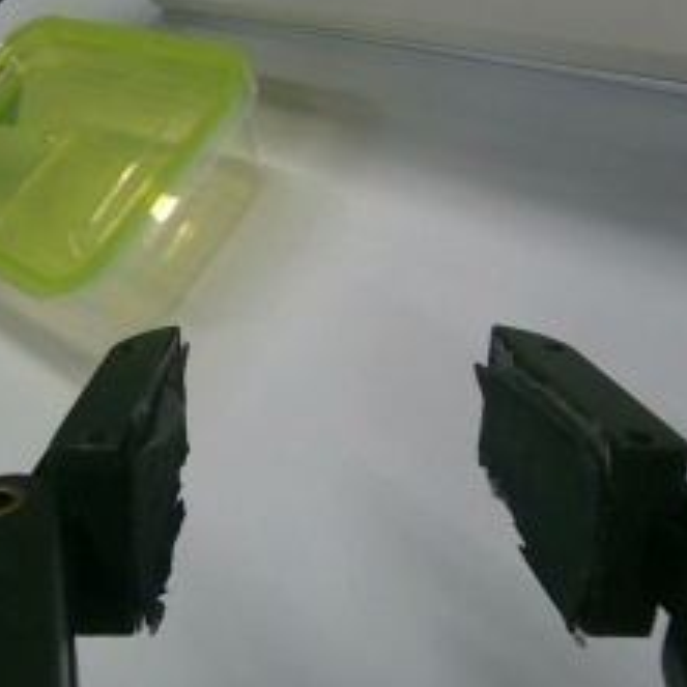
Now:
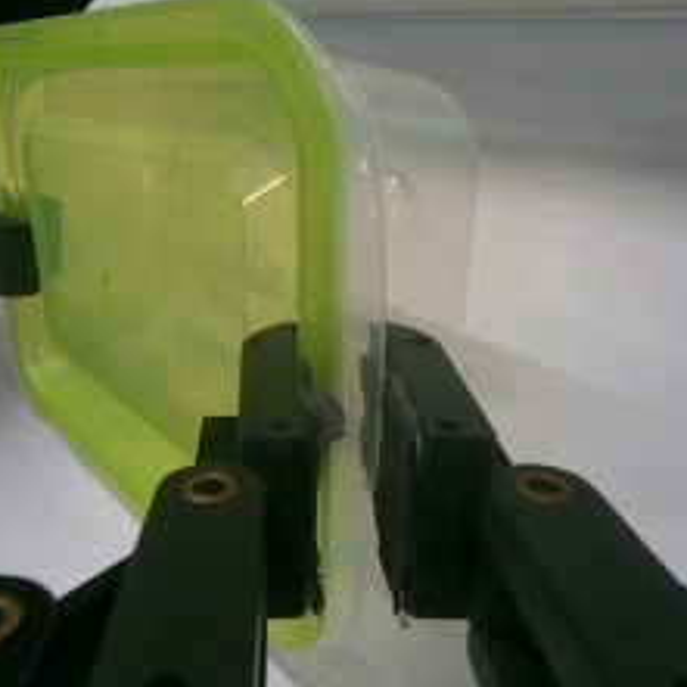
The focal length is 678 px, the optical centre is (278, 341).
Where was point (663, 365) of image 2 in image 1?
[431, 318]
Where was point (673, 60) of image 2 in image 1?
[480, 93]
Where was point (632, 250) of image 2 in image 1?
[427, 234]
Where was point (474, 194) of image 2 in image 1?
[326, 182]
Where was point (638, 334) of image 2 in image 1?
[420, 295]
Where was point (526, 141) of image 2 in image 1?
[371, 144]
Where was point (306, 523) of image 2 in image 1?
on the gripper
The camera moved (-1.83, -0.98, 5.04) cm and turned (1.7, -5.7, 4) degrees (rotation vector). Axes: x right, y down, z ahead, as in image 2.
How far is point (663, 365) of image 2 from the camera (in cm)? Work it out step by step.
Same point in image 1: (431, 318)
Lens distortion: small
With the camera's turn undone = (431, 318) rotated by (-1.7, 5.7, -4) degrees = (502, 324)
Disparity in x = 502 - 663 = -161 px
Pixels from centre = 502 - 278 = 224 px
Depth = (focal length * move right - pixels from centre * move ahead) / disparity = (678 * (-1.83) - 224 * 5.04) / (-161) = (-1240.74 - 1128.96) / (-161) = -2369.7 / (-161) = 14.7 cm
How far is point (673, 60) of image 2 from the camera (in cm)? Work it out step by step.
Same point in image 1: (480, 93)
Lens distortion: small
With the camera's turn undone = (480, 93) rotated by (-1.7, 5.7, -4) degrees = (535, 91)
Disparity in x = 535 - 673 = -138 px
Pixels from centre = 535 - 278 = 257 px
Depth = (focal length * move right - pixels from centre * move ahead) / disparity = (678 * (-1.83) - 257 * 5.04) / (-138) = (-1240.74 - 1295.28) / (-138) = -2536.02 / (-138) = 18.4 cm
